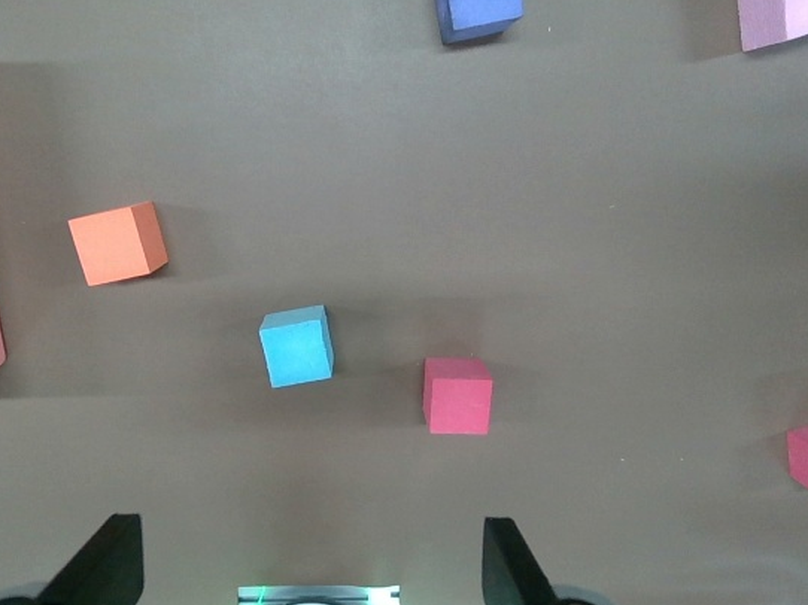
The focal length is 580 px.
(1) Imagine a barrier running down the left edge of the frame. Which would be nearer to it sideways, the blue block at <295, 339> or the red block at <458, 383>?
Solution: the blue block
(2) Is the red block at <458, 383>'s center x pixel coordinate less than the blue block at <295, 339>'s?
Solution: no
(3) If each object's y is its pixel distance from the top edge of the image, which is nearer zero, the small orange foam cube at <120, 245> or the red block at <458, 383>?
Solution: the small orange foam cube
